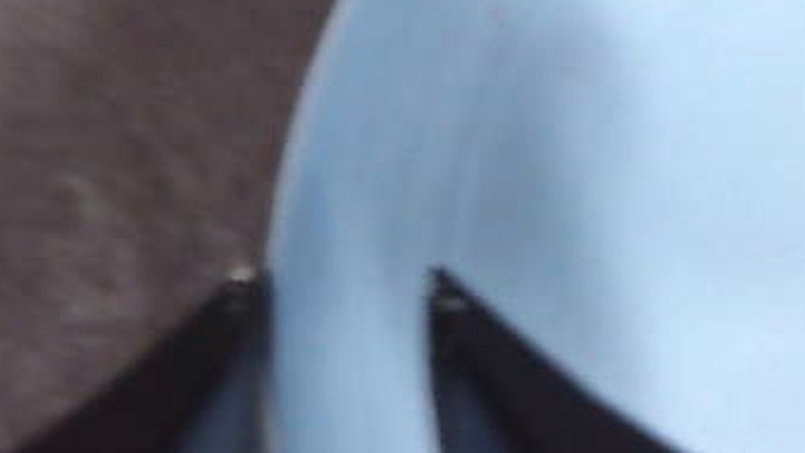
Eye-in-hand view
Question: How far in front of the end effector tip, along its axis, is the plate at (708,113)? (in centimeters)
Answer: Around 4.8 cm to go.

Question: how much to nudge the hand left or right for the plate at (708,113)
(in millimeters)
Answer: Roughly 59 mm to the right for the plate at (708,113).

